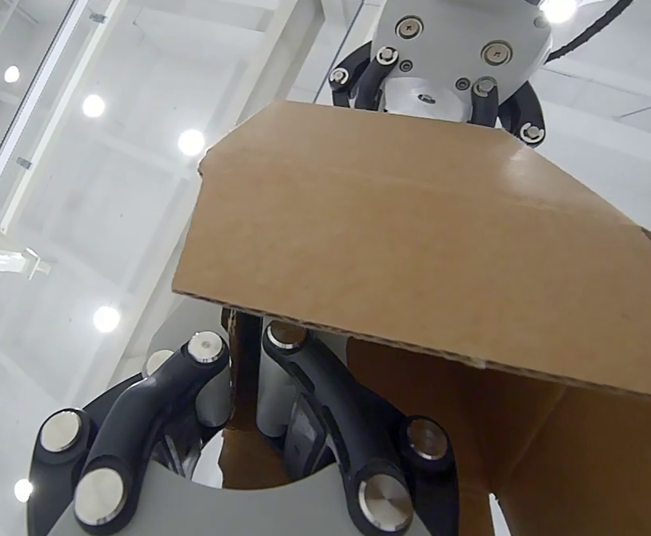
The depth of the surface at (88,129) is 3.51 m.
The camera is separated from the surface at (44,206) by 3.51 m.
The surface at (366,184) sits 0.08 m from the camera.
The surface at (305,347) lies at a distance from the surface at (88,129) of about 4.46 m.
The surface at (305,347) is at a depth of 0.08 m.
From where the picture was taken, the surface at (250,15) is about 3.54 m away.
